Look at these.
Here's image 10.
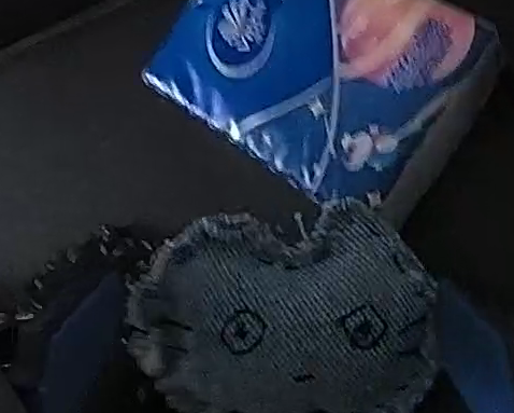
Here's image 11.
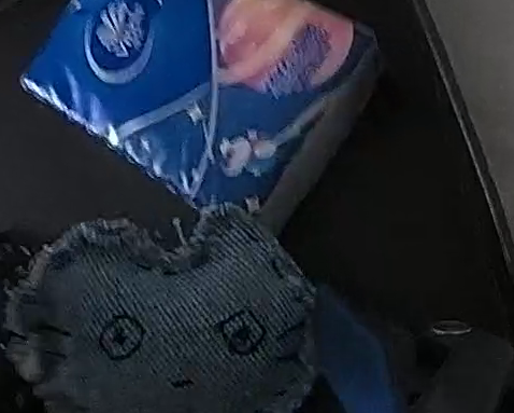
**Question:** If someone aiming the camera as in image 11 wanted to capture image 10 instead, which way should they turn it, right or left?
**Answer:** Left

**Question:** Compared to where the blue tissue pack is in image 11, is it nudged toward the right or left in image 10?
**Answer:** Right

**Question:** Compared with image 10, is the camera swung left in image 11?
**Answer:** No

